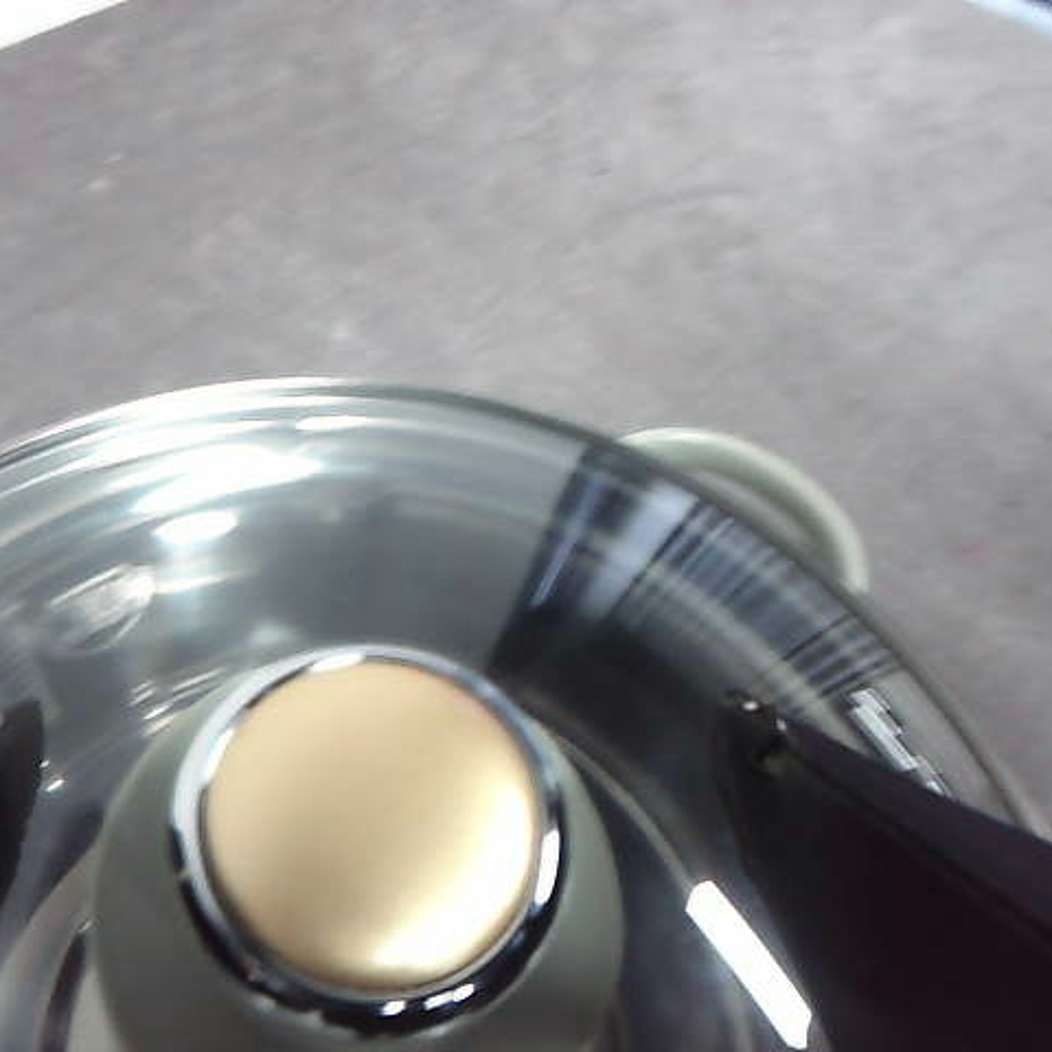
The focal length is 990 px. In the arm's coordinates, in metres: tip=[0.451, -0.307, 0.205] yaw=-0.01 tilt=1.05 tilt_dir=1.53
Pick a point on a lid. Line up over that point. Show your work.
Lid: pixel (99, 575)
Going straight down, the gripper lands at: (381, 728)
Error right in the image ≈ -0.059 m
Error up in the image ≈ 0.066 m
Image right, in the arm's axes = (cos(yaw), sin(yaw)) = (cos(-0.01), sin(-0.01)) = (1.000, -0.010)
Image up, in the arm's axes = (-sin(yaw), cos(yaw)) = (0.010, 1.000)
Move = error right * image right + error up * image up = -0.059 * (1.000, -0.010) + 0.066 * (0.010, 1.000) = (-0.058, 0.067) m
Goal = tip + move = (0.451, -0.307) + (-0.058, 0.067) = (0.393, -0.240) m
Length of the move = sqrt((-0.058)^2 + 0.067^2) = 0.089 m
Lined up already (within 0.02 m)? 0.089 >= 0.02, so no
